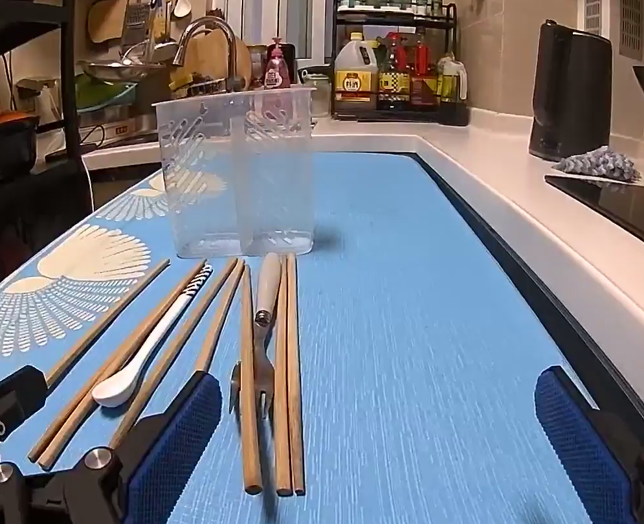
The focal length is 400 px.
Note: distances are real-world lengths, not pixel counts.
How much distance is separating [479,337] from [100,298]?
0.310 metres

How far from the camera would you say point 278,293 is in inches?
11.95

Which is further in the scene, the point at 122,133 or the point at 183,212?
the point at 122,133

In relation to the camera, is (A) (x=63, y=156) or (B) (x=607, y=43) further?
(A) (x=63, y=156)

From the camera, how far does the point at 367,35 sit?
45.82 inches

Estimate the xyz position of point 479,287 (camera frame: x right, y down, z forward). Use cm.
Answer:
(12.7, 2.1, 30.4)

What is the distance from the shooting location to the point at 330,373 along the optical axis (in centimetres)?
22.6

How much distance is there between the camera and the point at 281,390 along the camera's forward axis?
207mm

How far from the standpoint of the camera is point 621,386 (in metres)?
0.166

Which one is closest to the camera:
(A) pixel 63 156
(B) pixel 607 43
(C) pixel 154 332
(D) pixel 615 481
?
(D) pixel 615 481

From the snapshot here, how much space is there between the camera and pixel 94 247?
16.14 inches

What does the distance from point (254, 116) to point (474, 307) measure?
24.3 cm

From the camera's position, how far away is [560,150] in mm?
566

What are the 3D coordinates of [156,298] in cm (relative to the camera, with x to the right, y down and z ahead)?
(-13.9, 3.0, 31.2)

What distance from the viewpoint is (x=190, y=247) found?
15.17 inches

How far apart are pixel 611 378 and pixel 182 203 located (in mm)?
379

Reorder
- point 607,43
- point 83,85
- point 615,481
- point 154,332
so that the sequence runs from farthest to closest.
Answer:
point 83,85, point 607,43, point 154,332, point 615,481

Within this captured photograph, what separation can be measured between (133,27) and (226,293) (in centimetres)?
142.8

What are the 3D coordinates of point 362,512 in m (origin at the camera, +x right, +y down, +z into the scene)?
(0.013, 0.103, 0.140)

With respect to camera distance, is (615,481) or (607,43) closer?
(615,481)

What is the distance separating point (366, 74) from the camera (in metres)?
1.109

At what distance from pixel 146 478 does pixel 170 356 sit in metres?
0.175

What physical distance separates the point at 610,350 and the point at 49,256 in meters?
0.521
